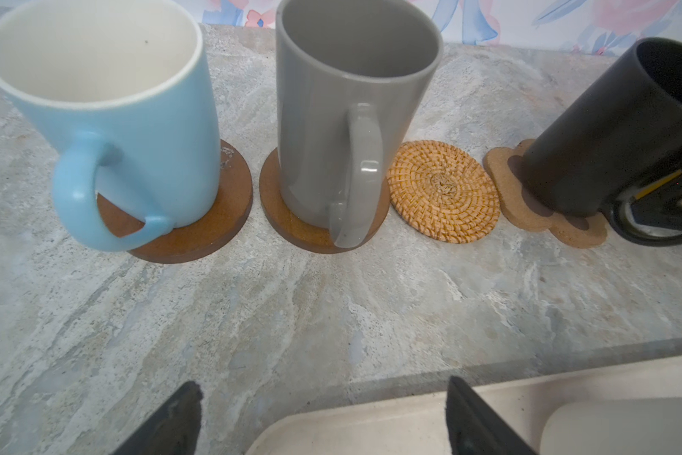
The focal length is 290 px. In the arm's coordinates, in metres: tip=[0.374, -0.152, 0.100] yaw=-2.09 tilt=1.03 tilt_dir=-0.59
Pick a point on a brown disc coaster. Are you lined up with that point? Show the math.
Brown disc coaster: at (201, 235)
Where the gripper would land if it went straight down: (300, 409)
Error right in the image ≈ -0.073 m
Error up in the image ≈ 0.099 m
Image right, in the arm's axes = (cos(yaw), sin(yaw)) = (cos(-2.09), sin(-2.09)) = (-0.496, -0.868)
Image up, in the arm's axes = (-sin(yaw), cos(yaw)) = (0.868, -0.496)
Move = error right × image right + error up × image up = -0.073 × (-0.496, -0.868) + 0.099 × (0.868, -0.496) = (0.122, 0.014) m
Target = tip + move = (0.374, -0.152) + (0.122, 0.014) = (0.496, -0.138) m
Length of the move = √(0.122² + 0.014²) = 0.123 m
Lined up (within 0.02 m)? 0.123 ≥ 0.02, so no
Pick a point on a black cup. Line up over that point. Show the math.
Black cup: at (621, 125)
Where the gripper would land if it went straight down: (300, 409)
Error right in the image ≈ 0.211 m
Error up in the image ≈ 0.152 m
Image right, in the arm's axes = (cos(yaw), sin(yaw)) = (cos(-2.09), sin(-2.09)) = (-0.496, -0.868)
Image up, in the arm's axes = (-sin(yaw), cos(yaw)) = (0.868, -0.496)
Move = error right × image right + error up × image up = 0.211 × (-0.496, -0.868) + 0.152 × (0.868, -0.496) = (0.027, -0.259) m
Target = tip + move = (0.374, -0.152) + (0.027, -0.259) = (0.401, -0.411) m
Length of the move = √(0.027² + (-0.259)²) = 0.260 m
Lined up already (within 0.02 m)? 0.260 ≥ 0.02, so no
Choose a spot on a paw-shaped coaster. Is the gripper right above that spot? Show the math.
Paw-shaped coaster: at (507, 182)
Where the gripper would land if it went straight down: (300, 409)
Error right in the image ≈ 0.193 m
Error up in the image ≈ 0.172 m
Image right, in the arm's axes = (cos(yaw), sin(yaw)) = (cos(-2.09), sin(-2.09)) = (-0.496, -0.868)
Image up, in the arm's axes = (-sin(yaw), cos(yaw)) = (0.868, -0.496)
Move = error right × image right + error up × image up = 0.193 × (-0.496, -0.868) + 0.172 × (0.868, -0.496) = (0.054, -0.253) m
Target = tip + move = (0.374, -0.152) + (0.054, -0.253) = (0.428, -0.405) m
Length of the move = √(0.054² + (-0.253)²) = 0.259 m
Lined up (within 0.02 m)? 0.259 ≥ 0.02, so no
